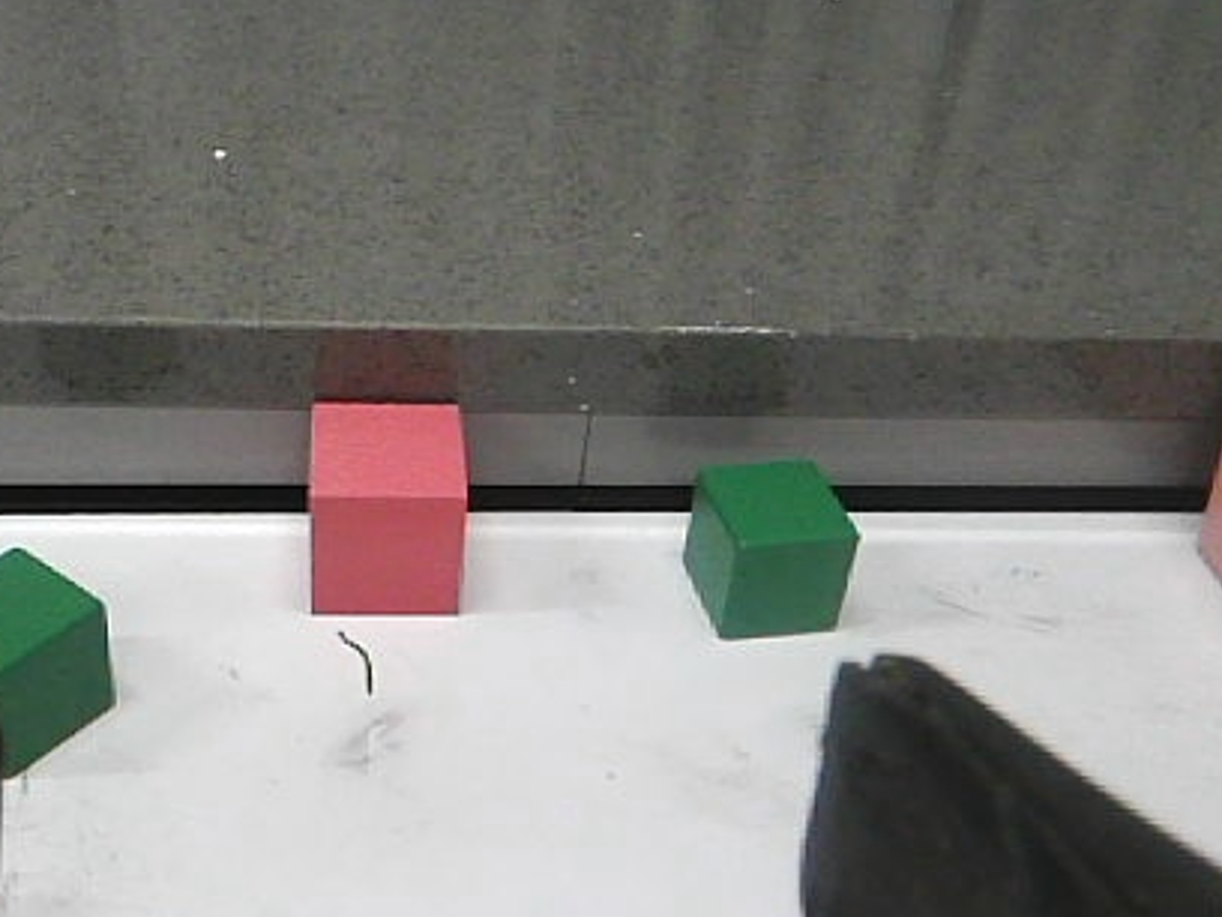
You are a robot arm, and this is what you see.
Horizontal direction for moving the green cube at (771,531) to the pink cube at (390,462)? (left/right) Left
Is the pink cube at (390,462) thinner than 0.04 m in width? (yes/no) No
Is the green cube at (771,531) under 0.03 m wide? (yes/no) No
